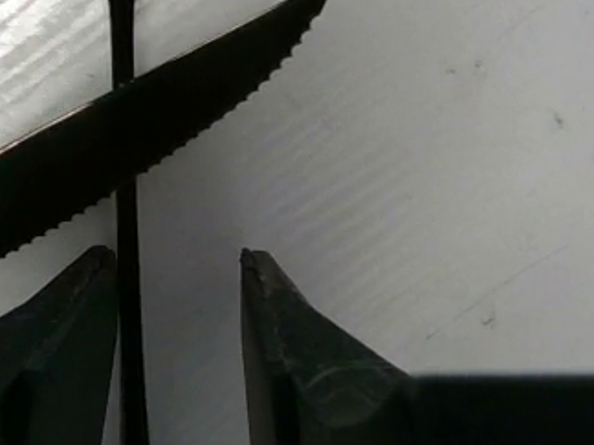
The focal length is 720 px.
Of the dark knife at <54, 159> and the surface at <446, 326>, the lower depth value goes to the dark knife at <54, 159>.
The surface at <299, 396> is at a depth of 74 mm.
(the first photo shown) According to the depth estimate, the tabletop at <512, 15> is 157 mm from the camera.
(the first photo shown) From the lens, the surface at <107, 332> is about 124 mm away.
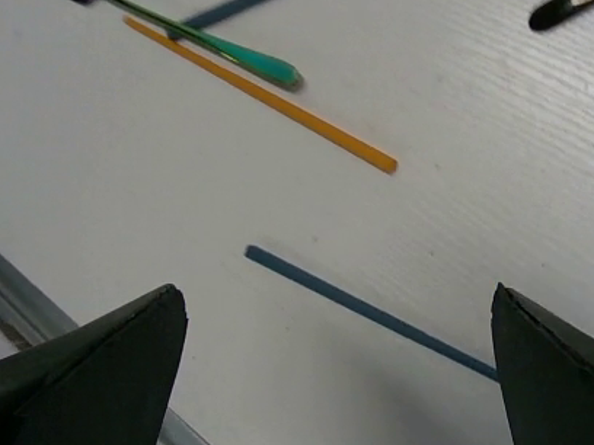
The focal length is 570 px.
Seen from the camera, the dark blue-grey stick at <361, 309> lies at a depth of 279 mm.
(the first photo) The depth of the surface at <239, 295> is 155 mm.
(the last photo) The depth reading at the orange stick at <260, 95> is 303 mm.
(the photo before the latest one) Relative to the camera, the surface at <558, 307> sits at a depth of 176 mm.
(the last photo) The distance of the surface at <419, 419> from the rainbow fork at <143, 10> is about 272 mm.
